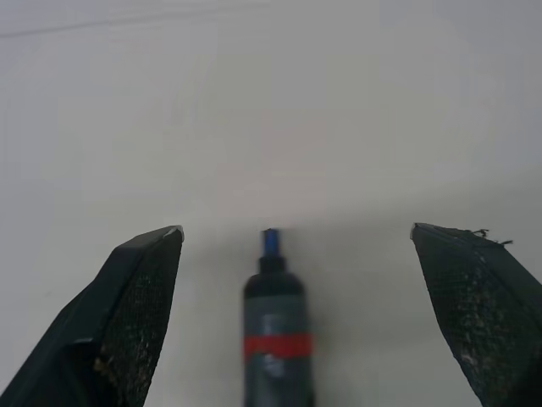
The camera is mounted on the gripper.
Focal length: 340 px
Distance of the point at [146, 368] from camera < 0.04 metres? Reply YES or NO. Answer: NO
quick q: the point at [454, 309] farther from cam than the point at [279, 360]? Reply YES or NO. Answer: NO
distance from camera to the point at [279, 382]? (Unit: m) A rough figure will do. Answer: Estimated at 0.14 metres.
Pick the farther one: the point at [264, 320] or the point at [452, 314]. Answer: Farther: the point at [264, 320]
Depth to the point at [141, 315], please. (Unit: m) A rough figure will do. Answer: 0.07 metres or so.
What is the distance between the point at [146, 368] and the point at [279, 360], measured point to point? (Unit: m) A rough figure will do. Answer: roughly 0.08 metres
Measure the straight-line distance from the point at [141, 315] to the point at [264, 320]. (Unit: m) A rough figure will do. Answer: Estimated: 0.09 metres.
